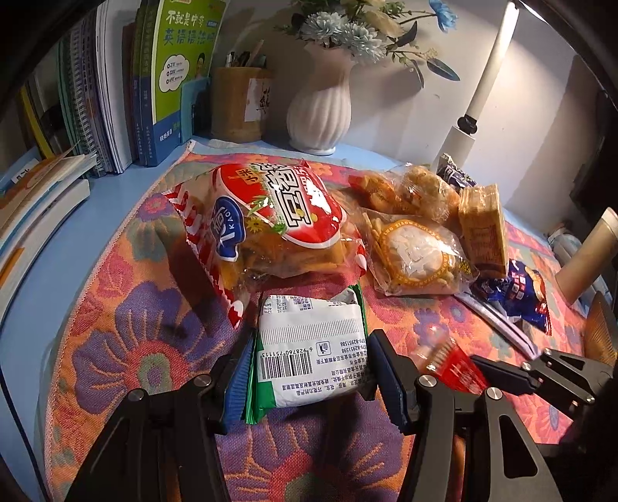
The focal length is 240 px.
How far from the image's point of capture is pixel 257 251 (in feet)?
0.353

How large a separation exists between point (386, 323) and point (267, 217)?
101 mm

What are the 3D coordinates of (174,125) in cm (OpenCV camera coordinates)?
(-19.2, -20.7, 24.6)

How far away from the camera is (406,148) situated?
0.381m

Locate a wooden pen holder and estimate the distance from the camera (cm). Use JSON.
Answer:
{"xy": [240, 104], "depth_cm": 26.6}

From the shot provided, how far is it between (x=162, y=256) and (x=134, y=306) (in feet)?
0.138

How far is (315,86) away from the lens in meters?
0.247

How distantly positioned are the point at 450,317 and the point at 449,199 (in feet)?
0.305

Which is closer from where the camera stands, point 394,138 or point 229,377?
point 229,377

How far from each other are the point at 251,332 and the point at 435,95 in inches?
18.08

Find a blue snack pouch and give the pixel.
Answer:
[521, 297]

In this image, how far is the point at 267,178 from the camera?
0.113 metres

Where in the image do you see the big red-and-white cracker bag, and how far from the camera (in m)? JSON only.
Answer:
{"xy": [270, 228], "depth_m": 0.103}

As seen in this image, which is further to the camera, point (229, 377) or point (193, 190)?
point (193, 190)

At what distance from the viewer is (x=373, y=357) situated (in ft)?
0.351

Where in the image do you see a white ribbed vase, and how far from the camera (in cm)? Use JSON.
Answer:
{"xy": [320, 112], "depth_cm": 26.5}

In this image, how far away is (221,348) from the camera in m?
0.115

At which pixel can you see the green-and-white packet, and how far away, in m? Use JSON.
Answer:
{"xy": [309, 347], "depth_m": 0.105}

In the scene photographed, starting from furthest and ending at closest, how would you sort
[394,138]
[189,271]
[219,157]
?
1. [394,138]
2. [219,157]
3. [189,271]

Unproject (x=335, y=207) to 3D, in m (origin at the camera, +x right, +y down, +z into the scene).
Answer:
(0.014, -0.038, 0.133)

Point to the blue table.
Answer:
(50,248)

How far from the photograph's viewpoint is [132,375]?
9.1 cm

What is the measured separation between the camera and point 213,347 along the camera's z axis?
11.5 cm
